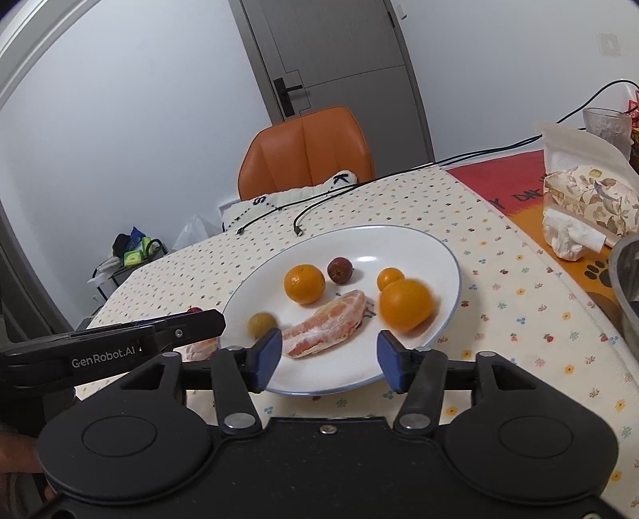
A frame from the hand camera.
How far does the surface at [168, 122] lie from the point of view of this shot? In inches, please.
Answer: ~58.7 in
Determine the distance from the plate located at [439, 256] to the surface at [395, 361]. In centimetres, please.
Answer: ~16.4 cm
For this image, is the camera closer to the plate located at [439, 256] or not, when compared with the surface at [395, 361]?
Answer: no
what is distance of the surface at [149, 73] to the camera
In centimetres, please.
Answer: ~130.7 cm
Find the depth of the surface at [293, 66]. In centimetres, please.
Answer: ~142.0 cm
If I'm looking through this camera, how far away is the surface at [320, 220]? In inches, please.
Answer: ~19.1 in
